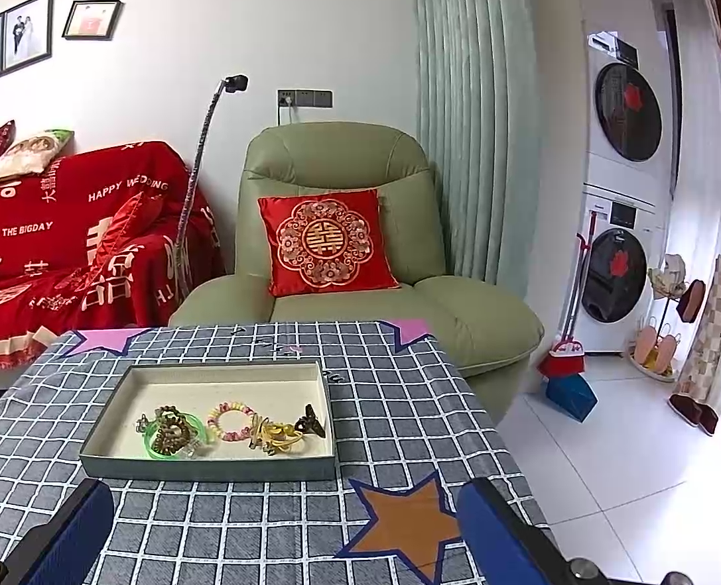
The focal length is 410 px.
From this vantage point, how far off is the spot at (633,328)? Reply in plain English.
1.99 m or so.
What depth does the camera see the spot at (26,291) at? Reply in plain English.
Roughly 1.13 m from the viewpoint.
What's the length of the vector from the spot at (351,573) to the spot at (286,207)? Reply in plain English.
I get 1.22 m.
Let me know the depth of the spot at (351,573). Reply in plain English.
It's about 0.29 m away.
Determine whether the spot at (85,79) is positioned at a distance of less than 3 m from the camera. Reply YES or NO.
YES
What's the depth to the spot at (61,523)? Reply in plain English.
The spot at (61,523) sits about 0.06 m away.
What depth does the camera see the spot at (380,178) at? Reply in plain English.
Around 1.54 m.
